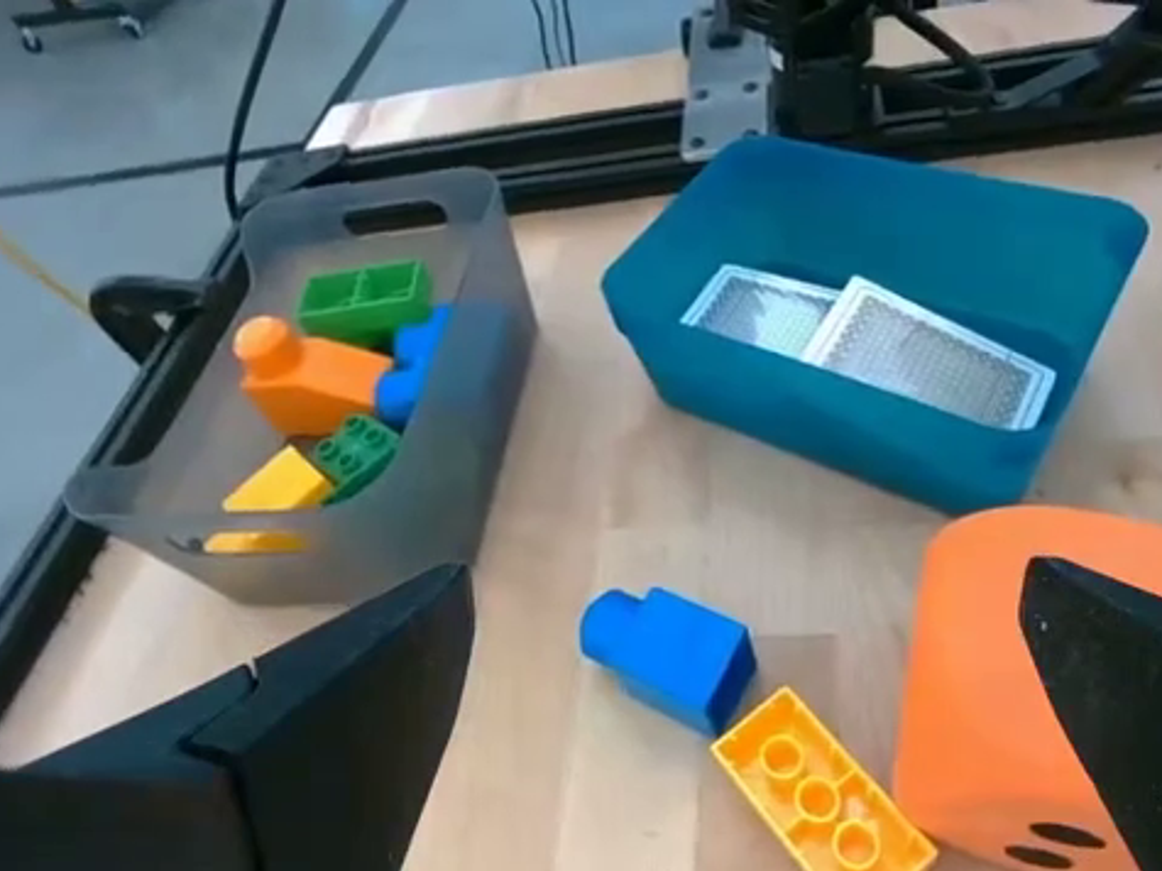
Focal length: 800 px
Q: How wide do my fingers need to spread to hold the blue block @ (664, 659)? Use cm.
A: 4cm
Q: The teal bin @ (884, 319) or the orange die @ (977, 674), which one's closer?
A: the orange die
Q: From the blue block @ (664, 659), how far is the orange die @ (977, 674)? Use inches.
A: 4in
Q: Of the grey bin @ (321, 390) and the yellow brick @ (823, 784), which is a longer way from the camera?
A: the grey bin
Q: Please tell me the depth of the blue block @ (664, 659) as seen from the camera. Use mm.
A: 261mm
